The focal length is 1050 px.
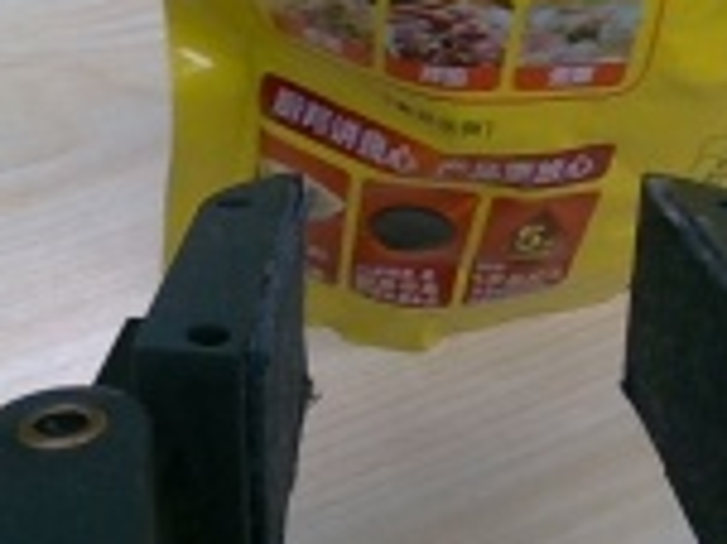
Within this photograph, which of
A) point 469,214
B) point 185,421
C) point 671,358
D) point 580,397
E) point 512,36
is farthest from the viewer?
point 580,397

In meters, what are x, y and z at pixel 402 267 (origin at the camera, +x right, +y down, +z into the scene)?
(0.006, -0.001, 0.159)

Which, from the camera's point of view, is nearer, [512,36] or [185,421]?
[185,421]

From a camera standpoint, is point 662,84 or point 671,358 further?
point 662,84

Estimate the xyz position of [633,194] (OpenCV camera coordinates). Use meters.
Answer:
(0.040, -0.011, 0.153)

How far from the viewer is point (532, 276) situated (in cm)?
16.4

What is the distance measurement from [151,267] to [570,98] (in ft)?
0.279

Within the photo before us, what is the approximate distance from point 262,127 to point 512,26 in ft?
0.139

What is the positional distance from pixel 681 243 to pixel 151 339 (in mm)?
50

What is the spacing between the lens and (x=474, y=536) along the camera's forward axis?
0.158 m

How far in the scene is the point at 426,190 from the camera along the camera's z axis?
0.146 m

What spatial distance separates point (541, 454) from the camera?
16.8cm

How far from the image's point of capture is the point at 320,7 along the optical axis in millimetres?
127

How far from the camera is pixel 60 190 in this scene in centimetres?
19.5

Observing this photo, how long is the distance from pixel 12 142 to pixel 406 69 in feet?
0.333

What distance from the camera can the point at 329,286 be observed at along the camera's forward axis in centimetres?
16.7

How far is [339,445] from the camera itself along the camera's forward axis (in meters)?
0.167

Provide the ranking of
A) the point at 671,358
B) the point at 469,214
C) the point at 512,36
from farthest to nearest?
the point at 469,214, the point at 512,36, the point at 671,358

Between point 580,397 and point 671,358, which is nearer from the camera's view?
point 671,358

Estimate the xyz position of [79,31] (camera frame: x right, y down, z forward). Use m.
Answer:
(-0.060, -0.051, 0.222)

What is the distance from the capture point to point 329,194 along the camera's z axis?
151 millimetres

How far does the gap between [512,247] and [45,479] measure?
0.323 ft

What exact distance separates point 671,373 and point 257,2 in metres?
0.070
